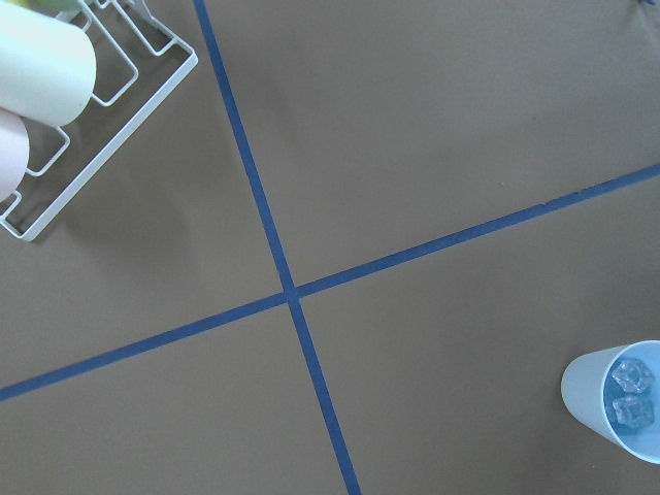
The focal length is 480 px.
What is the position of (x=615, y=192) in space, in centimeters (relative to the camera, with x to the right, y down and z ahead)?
(25.0, -5.1, 42.1)

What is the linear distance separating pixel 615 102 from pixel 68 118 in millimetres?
460

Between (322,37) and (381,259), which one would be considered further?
(322,37)

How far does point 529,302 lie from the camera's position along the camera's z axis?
1.329ft

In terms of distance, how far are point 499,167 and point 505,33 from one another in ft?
0.438

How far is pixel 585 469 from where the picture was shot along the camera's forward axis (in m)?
0.381

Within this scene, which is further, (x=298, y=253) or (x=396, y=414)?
(x=298, y=253)

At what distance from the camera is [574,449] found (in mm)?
384

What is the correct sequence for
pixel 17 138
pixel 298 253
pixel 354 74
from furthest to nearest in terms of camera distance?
pixel 354 74, pixel 298 253, pixel 17 138

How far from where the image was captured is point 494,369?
39.6cm

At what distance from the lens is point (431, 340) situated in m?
0.401

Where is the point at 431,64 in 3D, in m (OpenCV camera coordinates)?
(0.094, -0.173, 0.447)

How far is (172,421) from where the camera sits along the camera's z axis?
39.3cm

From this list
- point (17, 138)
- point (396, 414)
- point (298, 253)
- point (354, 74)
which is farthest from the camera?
point (354, 74)

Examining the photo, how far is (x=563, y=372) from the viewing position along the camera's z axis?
1.295 ft

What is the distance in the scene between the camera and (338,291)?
1.345 ft

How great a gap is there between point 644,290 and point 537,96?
194 mm

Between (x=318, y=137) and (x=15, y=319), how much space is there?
1.004 feet

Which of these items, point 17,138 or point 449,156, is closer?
point 17,138

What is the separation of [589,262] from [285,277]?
261 mm

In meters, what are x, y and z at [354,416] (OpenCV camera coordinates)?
(0.019, 0.135, 0.391)

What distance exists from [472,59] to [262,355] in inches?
12.98

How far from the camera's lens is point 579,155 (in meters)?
0.428
